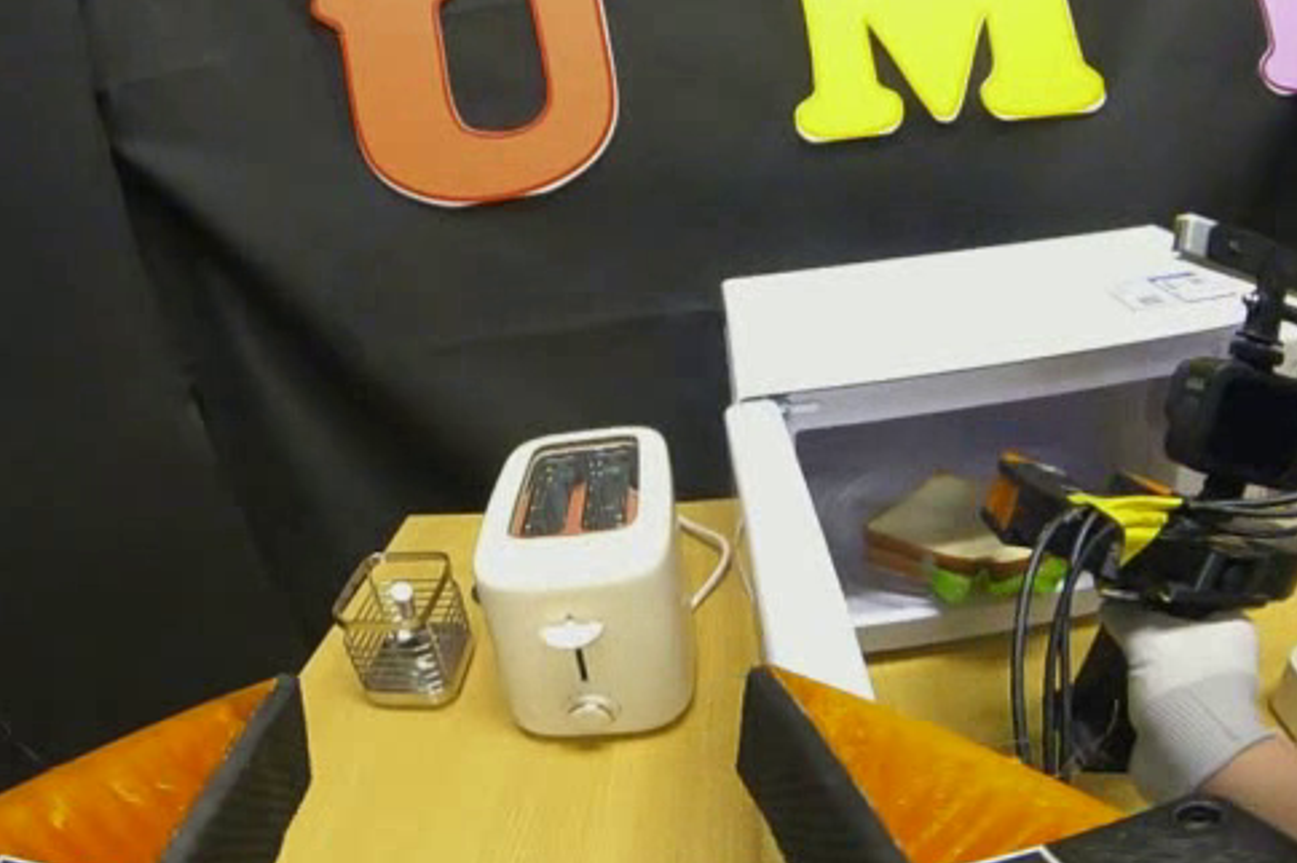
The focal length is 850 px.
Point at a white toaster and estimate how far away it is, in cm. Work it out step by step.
Position in the image: (588, 582)
Opposite edges: (480, 607), (685, 569)
Size in pixels = √((685 - 480)² + (607 - 569)²) = 208 px
Real size ≈ 11.8 cm
Depth = focal length · real size / size in pixels = 850 · 11.8 / 208 = 48.2 cm
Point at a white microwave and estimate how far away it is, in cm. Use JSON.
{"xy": [976, 336], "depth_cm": 45.9}
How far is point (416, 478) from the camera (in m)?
0.904
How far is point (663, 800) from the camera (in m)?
0.427
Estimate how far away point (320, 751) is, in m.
0.502
